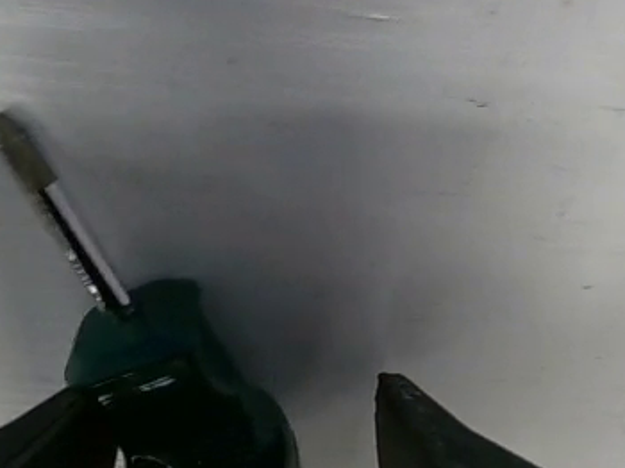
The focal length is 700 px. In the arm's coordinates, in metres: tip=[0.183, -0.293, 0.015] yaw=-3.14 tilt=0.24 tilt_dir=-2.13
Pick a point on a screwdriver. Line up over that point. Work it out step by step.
Screwdriver: pixel (206, 443)
Spot straight below the gripper: (245, 387)
Gap right in the picture ~ -0.009 m
Gap up in the picture ~ 0.009 m (measured in the arm's xy plane; from this camera angle, the point appears below the landing spot)
Picture right, in the arm's axes = (cos(yaw), sin(yaw)) = (cos(-3.14), sin(-3.14)) = (-1.000, -0.002)
Picture up, in the arm's axes = (-sin(yaw), cos(yaw)) = (0.002, -1.000)
Move = gap right * picture right + gap up * picture up = -0.009 * (-1.000, -0.002) + 0.009 * (0.002, -1.000) = (0.009, -0.009) m
New position = tip + move = (0.183, -0.293) + (0.009, -0.009) = (0.192, -0.302) m
Distance to move = sqrt(0.009**2 + (-0.009)**2) = 0.013 m
Lined up to begin with (within 0.02 m)? 0.013 < 0.02, so yes
